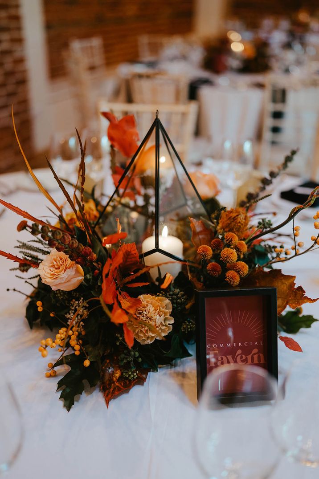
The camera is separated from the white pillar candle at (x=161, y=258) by 44.5 inches.
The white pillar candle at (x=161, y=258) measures 2.6 inches across.
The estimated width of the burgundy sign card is 5.3 inches.
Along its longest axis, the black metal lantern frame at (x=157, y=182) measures 9.3 inches.
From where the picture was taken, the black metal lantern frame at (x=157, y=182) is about 42.9 inches away.
